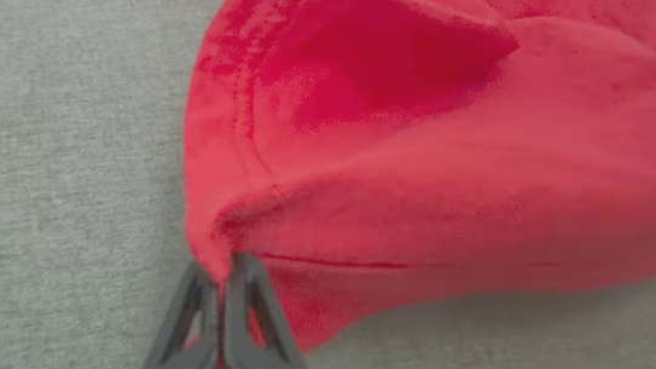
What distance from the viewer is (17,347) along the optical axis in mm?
129

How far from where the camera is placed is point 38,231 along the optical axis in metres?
0.152

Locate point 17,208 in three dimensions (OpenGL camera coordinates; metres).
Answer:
(-0.089, -0.006, -0.155)

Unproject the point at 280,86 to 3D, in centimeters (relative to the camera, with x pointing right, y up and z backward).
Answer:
(-1.4, 2.8, -17.5)

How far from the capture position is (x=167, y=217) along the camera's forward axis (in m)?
0.166

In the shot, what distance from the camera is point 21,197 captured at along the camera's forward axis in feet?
0.520

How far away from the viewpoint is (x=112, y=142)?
18.1cm

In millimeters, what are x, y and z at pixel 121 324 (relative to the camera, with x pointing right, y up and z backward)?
(-53, -36, -140)

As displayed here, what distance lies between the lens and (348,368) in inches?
5.89

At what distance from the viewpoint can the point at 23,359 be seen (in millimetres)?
127

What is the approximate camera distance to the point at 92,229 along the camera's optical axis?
15.7 cm

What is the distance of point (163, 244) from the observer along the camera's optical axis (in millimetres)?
159
